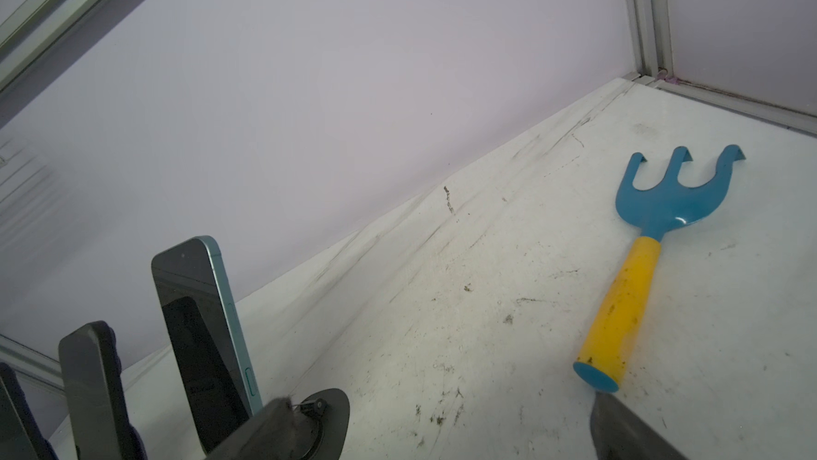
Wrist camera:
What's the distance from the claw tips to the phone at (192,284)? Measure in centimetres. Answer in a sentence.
The gap between the jaw tips and the phone at (192,284) is about 20.4 cm.
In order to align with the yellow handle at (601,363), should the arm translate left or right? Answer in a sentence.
To bring the tool in line with the yellow handle at (601,363), nudge it right.
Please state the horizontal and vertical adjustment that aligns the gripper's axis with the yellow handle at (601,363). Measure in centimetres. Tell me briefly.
It's 9.1 cm right and 5.0 cm down.
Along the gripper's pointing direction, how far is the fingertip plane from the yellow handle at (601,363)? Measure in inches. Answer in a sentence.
Moving straight along its axis, the tool tip reaches the level of the yellow handle at (601,363) after 2.5 in.
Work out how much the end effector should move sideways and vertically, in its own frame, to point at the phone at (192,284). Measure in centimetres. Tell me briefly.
You'd move 16.8 cm left and 3.4 cm down.
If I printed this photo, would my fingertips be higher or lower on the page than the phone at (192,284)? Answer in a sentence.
The fingertips are lower in the photo.
